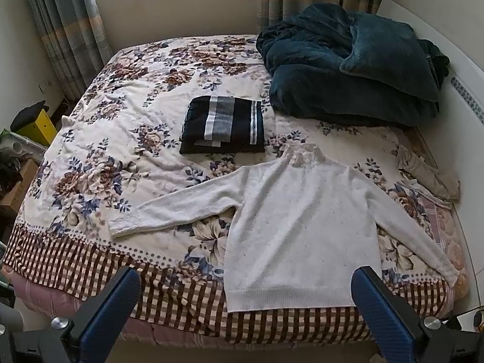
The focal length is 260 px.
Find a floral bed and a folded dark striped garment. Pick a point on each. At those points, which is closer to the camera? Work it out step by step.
Floral bed: at (141, 125), depth ≈ 92.8 cm
Folded dark striped garment: at (223, 125), depth ≈ 81.7 cm
Compare the depths: 81.7 < 92.8
Answer: folded dark striped garment
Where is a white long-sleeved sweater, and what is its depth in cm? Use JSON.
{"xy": [301, 226], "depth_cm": 67.1}
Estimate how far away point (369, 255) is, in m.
0.620
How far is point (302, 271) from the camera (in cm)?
60.5
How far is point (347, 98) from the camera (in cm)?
85.2
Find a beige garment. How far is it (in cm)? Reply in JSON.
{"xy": [428, 176], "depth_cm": 73.3}
